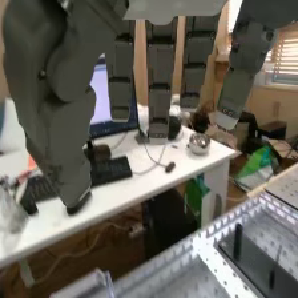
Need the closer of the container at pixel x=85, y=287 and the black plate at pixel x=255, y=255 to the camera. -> The container.
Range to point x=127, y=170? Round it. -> Roughly 32 inches.
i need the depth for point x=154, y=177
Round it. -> Roughly 31 inches.
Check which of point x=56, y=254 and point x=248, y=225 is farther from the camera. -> Point x=56, y=254.
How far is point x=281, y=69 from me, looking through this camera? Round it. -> Roughly 110 inches.
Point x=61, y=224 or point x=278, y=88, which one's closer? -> Point x=61, y=224.
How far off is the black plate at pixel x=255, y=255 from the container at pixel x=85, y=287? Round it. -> Roughly 14 inches.
